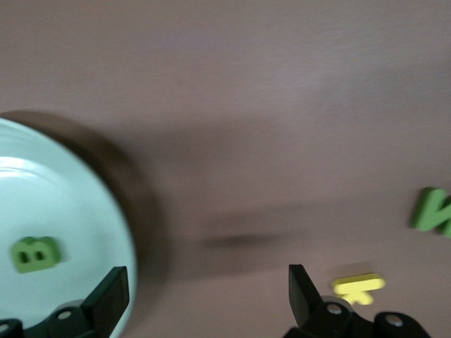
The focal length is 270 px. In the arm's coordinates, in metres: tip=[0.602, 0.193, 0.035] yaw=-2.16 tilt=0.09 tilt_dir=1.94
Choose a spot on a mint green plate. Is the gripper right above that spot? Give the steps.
Mint green plate: pixel (53, 197)
Spot straight below the gripper: (214, 240)
Error right in the image ≈ -0.113 m
Error up in the image ≈ 0.035 m
Image right, in the arm's axes = (cos(yaw), sin(yaw)) = (cos(-2.16), sin(-2.16)) = (-0.556, -0.831)
Image up, in the arm's axes = (-sin(yaw), cos(yaw)) = (0.831, -0.556)
Move = error right · image right + error up · image up = -0.113 · (-0.556, -0.831) + 0.035 · (0.831, -0.556) = (0.092, 0.074) m
Goal = tip + move = (0.602, 0.193) + (0.092, 0.074) = (0.694, 0.267) m
Distance to move = √(0.092² + 0.074²) = 0.118 m
Lined up (within 0.02 m)? 0.118 ≥ 0.02, so no
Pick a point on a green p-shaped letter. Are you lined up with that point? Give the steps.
Green p-shaped letter: pixel (33, 253)
Spot straight below the gripper: (214, 240)
Error right in the image ≈ -0.128 m
Error up in the image ≈ -0.004 m
Image right, in the arm's axes = (cos(yaw), sin(yaw)) = (cos(-2.16), sin(-2.16)) = (-0.556, -0.831)
Image up, in the arm's axes = (-sin(yaw), cos(yaw)) = (0.831, -0.556)
Move = error right · image right + error up · image up = -0.128 · (-0.556, -0.831) + (-0.004) · (0.831, -0.556) = (0.068, 0.109) m
Goal = tip + move = (0.602, 0.193) + (0.068, 0.109) = (0.670, 0.302) m
Distance to move = √(0.068² + 0.109²) = 0.128 m
Lined up (within 0.02 m)? 0.128 ≥ 0.02, so no
